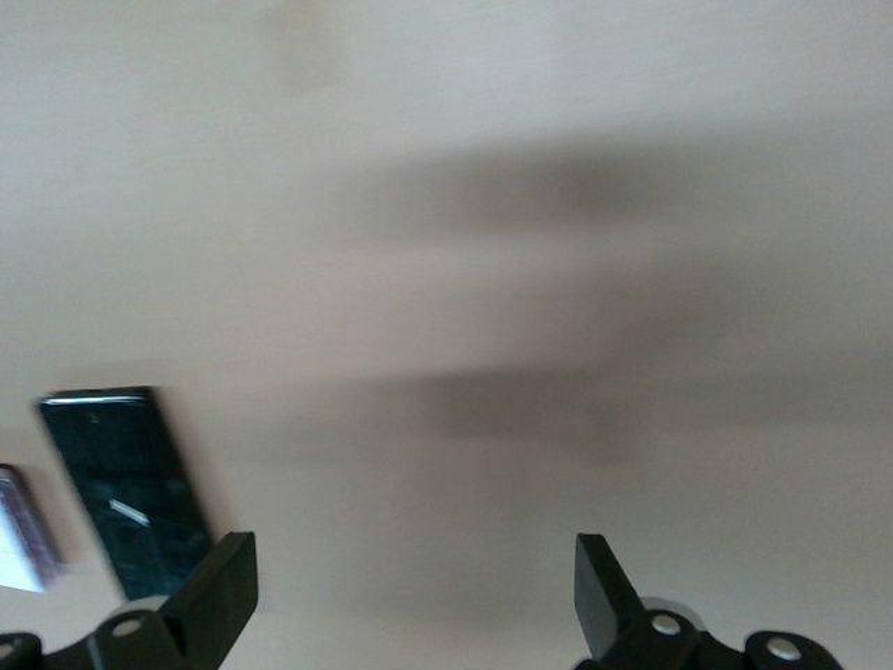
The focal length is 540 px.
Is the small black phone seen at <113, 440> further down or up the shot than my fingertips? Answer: up
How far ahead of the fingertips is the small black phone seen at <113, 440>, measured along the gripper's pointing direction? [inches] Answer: 4.7
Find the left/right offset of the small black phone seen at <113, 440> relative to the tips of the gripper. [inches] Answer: left: 6.7
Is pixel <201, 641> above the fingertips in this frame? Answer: no
